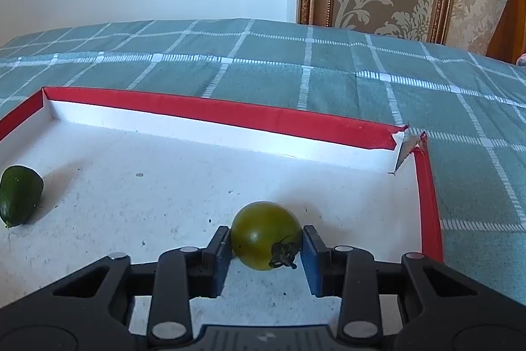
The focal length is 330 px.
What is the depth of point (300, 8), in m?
0.660
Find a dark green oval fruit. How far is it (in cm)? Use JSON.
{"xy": [264, 232], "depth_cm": 12.9}
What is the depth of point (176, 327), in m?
0.057
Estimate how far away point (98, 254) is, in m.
0.160
